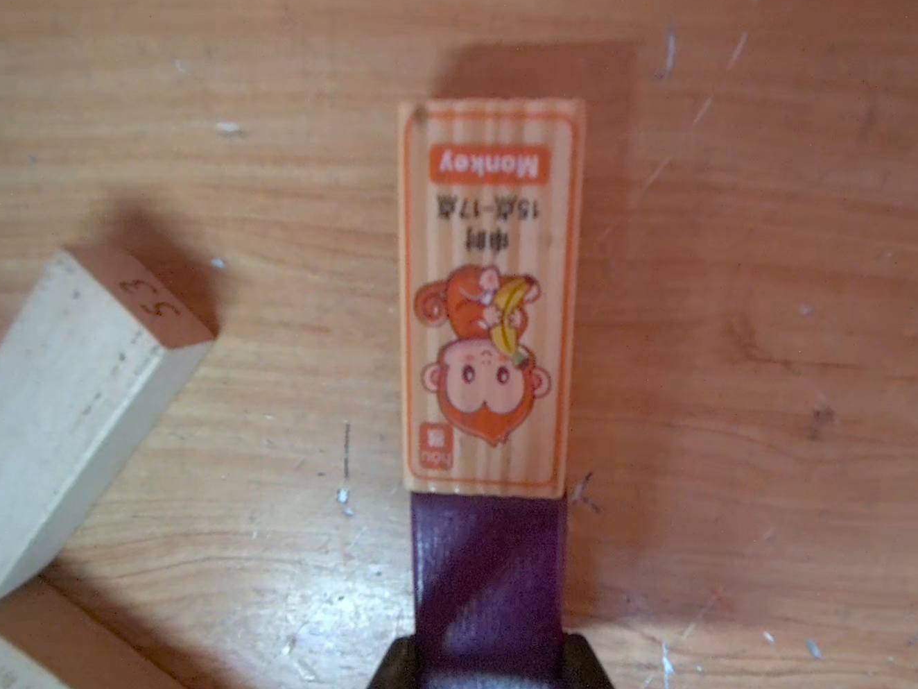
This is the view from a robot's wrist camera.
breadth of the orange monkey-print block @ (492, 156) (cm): 2.7
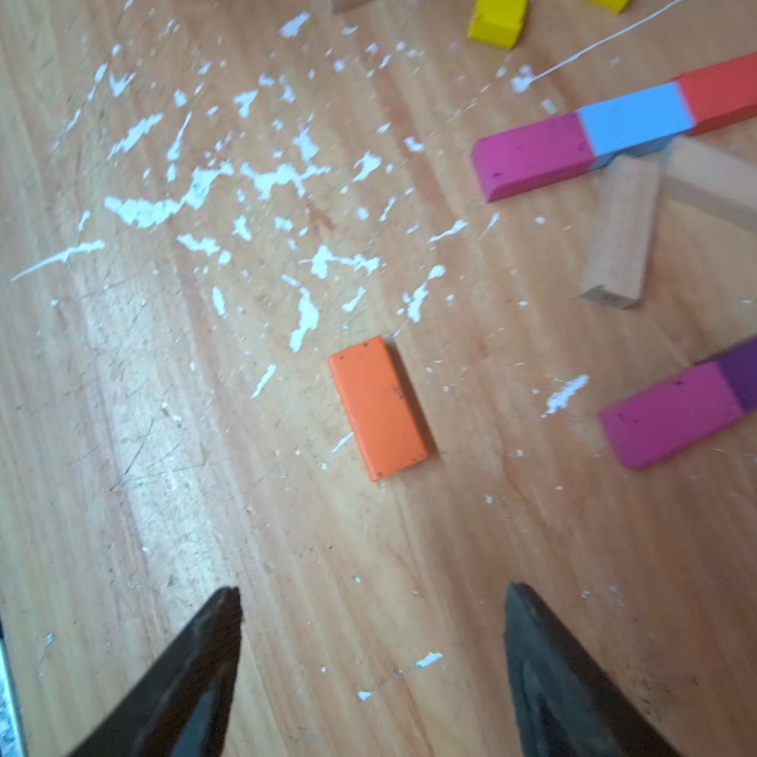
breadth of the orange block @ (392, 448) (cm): 2.9
